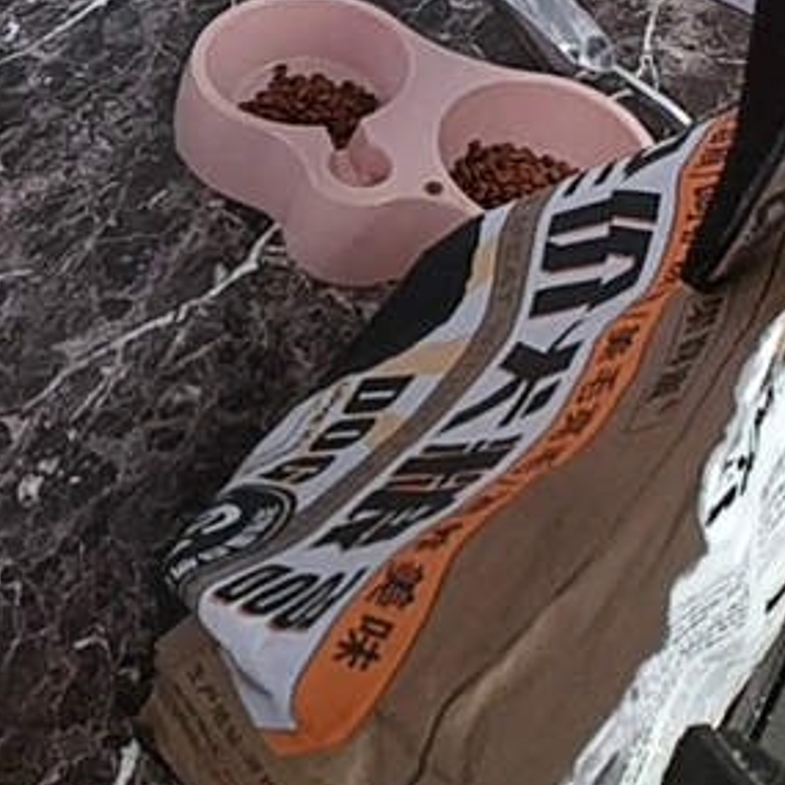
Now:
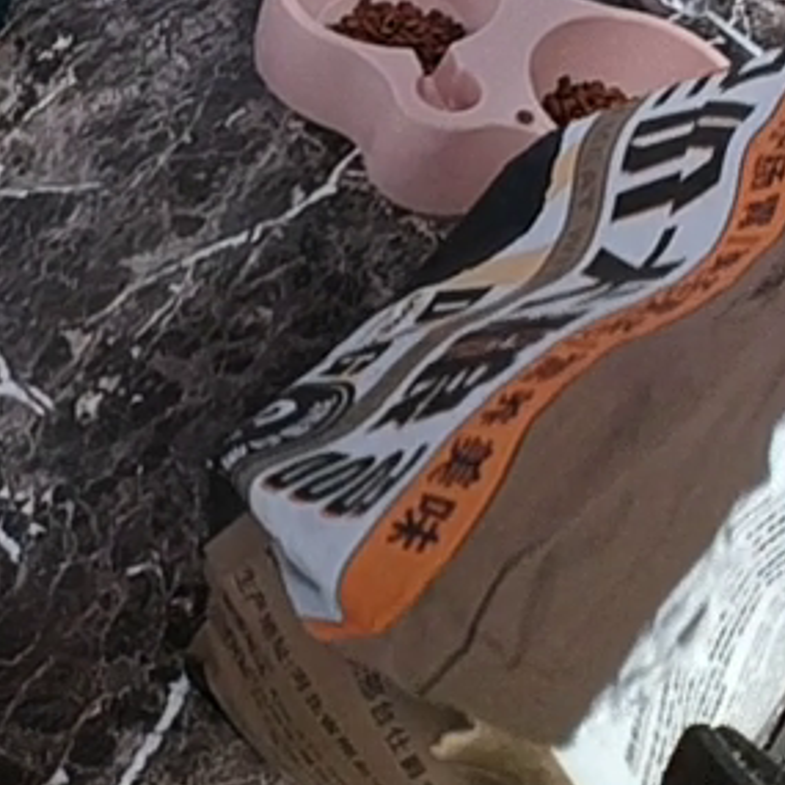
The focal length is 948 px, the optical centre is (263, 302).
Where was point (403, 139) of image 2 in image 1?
[319, 215]
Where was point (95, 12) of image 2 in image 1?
[19, 98]
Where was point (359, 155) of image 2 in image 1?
[278, 231]
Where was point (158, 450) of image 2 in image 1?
[98, 527]
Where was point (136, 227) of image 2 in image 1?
[67, 312]
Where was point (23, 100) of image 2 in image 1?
out of view
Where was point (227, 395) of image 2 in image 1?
[160, 472]
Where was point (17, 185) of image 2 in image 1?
out of view
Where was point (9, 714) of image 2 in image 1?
out of view
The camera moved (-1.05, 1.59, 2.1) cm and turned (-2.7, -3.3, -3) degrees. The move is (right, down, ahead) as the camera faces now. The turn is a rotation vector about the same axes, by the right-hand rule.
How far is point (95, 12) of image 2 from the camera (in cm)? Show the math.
Same point in image 1: (19, 98)
Lens distortion: too large to triangulate
Depth ≈ 58.4 cm
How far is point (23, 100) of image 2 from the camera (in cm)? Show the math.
Same point in image 1: out of view, so can't triangulate
Depth ≈ 54.1 cm
